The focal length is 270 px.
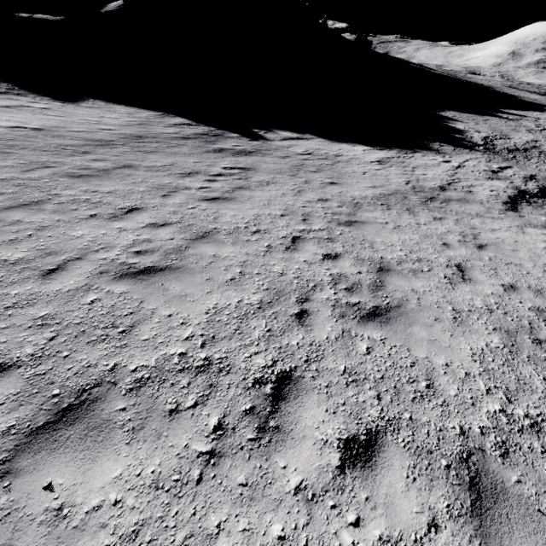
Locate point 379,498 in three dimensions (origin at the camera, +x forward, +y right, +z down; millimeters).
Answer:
(2492, 970, 2060)

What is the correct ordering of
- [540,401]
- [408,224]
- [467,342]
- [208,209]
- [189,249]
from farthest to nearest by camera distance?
1. [408,224]
2. [208,209]
3. [189,249]
4. [467,342]
5. [540,401]

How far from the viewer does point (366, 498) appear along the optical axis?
8.13 feet

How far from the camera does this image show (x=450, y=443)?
9.91 ft

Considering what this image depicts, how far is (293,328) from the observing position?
4184mm

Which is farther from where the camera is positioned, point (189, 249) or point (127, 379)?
point (189, 249)

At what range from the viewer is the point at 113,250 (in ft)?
17.2

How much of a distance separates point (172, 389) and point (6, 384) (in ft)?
5.55

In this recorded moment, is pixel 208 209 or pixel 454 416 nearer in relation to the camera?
pixel 454 416

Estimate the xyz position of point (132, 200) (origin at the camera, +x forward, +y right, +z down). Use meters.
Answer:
(7.32, -3.76, -1.93)

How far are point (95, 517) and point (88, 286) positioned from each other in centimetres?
315

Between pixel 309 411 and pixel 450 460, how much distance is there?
1.53 meters

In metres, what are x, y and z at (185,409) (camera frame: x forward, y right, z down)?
(2.92, -0.93, 1.46)

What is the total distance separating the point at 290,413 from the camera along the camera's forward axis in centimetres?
305

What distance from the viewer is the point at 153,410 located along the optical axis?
286 centimetres

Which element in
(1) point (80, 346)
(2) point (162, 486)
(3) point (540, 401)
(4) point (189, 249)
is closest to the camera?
(2) point (162, 486)

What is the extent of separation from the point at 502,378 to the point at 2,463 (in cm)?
582

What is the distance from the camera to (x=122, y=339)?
3.55 meters

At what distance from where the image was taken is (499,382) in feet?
12.6

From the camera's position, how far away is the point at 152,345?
3551mm

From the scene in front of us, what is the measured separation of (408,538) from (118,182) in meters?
9.71

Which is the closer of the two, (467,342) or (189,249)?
(467,342)

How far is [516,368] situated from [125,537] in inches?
206
